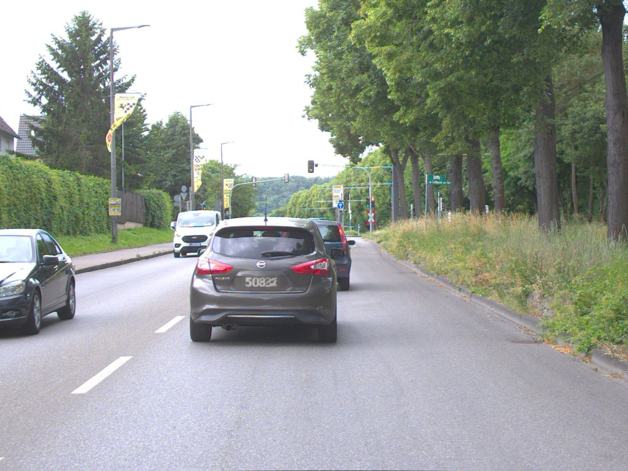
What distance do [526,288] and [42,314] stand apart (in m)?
8.10

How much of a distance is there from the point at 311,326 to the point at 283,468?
279 inches

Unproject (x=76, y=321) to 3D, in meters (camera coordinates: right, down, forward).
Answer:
(-3.65, 1.31, 20.69)

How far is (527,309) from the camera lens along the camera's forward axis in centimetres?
2035

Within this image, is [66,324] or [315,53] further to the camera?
[315,53]

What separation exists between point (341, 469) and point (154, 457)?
49.2 inches

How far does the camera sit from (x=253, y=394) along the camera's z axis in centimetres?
1162

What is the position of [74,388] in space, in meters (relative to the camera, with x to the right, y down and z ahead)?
(-2.16, 1.37, 12.17)

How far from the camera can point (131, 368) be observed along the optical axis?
13604 mm

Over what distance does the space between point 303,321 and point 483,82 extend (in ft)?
59.5

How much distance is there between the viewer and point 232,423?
1010 centimetres

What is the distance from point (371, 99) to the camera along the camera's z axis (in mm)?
48348

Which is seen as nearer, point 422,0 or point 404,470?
point 404,470

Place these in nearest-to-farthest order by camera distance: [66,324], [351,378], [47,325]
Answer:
1. [351,378]
2. [47,325]
3. [66,324]

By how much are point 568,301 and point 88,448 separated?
10.1m

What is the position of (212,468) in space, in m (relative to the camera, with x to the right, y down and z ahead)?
(-0.63, 1.42, 8.29)

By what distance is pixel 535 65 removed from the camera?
34.4 m

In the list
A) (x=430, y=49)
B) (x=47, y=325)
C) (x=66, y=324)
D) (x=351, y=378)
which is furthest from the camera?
(x=430, y=49)

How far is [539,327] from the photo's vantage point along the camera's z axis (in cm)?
1863

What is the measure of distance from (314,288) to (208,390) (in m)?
3.63

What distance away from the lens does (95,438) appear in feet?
31.0

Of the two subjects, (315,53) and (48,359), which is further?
(315,53)

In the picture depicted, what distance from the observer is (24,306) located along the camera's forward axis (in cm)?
1806
